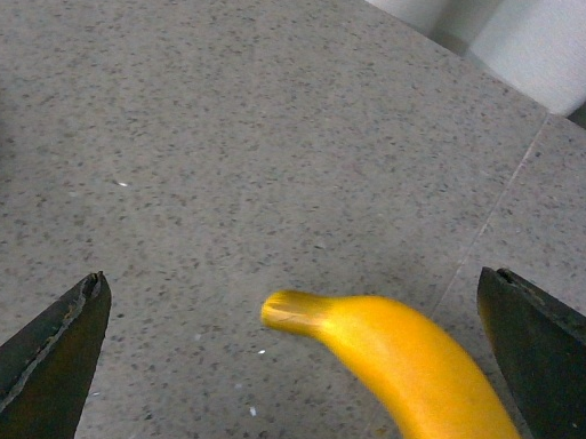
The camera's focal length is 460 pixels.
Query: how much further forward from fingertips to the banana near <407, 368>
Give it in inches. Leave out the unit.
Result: 1.3
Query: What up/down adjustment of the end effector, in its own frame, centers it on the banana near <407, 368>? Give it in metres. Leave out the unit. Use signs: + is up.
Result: -0.075
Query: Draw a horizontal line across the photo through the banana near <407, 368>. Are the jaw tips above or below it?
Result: above
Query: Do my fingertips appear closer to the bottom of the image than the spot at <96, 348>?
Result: no
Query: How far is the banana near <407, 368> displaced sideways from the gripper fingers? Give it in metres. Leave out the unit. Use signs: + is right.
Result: +0.053
